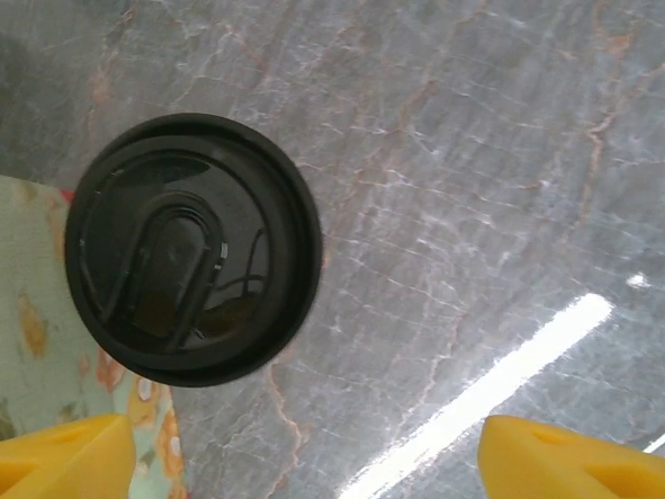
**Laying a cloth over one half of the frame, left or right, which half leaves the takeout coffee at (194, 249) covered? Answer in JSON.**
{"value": "left"}

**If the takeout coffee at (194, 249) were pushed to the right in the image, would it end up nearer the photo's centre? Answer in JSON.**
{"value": "yes"}

